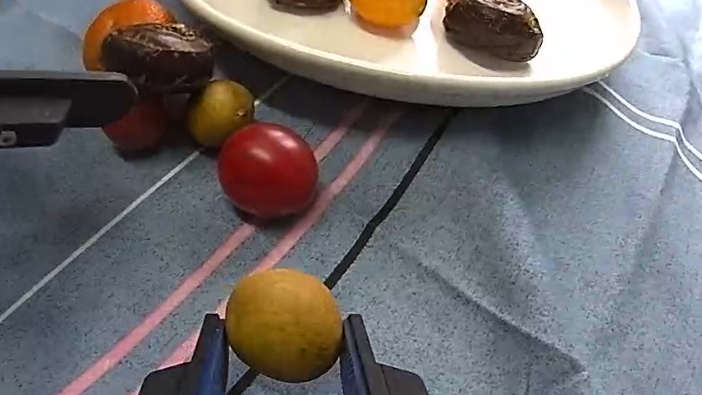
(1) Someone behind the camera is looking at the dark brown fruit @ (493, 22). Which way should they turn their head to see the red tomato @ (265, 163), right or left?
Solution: Left
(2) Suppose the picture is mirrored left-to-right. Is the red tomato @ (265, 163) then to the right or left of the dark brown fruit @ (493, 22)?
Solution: Right
